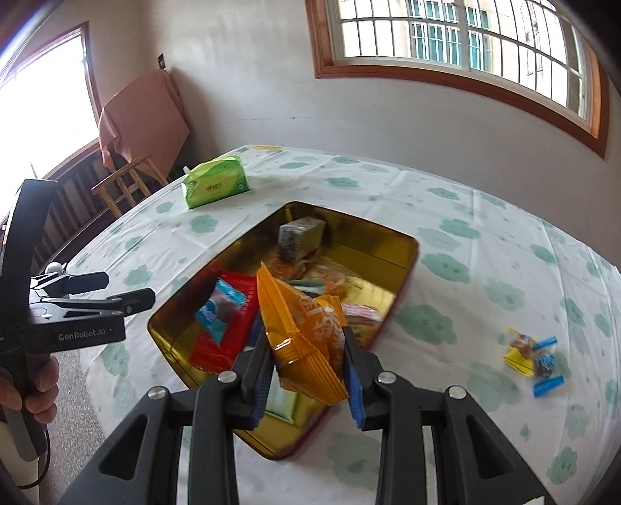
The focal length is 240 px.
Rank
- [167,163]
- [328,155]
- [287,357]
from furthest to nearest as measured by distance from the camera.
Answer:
[167,163] → [328,155] → [287,357]

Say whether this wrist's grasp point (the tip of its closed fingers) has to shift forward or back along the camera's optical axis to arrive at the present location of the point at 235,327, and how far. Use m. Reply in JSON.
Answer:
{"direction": "forward", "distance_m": 0.075}

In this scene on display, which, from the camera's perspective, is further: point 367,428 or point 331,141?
point 331,141

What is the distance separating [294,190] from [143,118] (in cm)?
216.4

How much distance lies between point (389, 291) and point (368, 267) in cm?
4.1

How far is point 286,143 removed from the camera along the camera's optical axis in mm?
1392

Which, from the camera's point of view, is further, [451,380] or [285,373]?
[451,380]

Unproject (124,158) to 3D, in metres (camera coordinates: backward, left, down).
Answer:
(-1.583, 1.714, -1.038)

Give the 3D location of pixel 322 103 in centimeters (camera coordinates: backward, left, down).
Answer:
(-107.6, -9.2, -90.0)

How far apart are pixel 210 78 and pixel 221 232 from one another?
186.6 centimetres

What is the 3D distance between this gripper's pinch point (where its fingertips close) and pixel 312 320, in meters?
0.030

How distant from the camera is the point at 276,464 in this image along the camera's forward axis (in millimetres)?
137

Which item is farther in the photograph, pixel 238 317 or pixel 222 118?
pixel 222 118

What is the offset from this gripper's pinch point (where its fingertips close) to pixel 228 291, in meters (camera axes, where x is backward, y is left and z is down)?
(-0.076, 0.070, -0.015)

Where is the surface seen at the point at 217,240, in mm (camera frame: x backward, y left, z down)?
(-346, 135, -43)

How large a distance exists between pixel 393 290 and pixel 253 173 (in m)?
0.428

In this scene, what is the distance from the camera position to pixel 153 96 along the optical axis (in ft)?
4.726

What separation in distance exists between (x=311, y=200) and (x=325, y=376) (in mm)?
347

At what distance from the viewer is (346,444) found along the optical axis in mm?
145

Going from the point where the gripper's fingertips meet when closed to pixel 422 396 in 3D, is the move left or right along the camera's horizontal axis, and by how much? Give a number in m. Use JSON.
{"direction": "right", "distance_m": 0.039}

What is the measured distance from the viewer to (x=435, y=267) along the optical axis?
260 mm

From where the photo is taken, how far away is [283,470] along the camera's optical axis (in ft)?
0.438

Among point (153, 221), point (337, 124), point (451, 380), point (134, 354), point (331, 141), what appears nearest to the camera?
point (451, 380)

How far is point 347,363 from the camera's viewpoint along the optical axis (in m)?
0.090

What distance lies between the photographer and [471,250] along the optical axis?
0.897 feet

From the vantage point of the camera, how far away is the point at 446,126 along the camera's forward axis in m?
0.785

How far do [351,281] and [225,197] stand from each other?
323mm
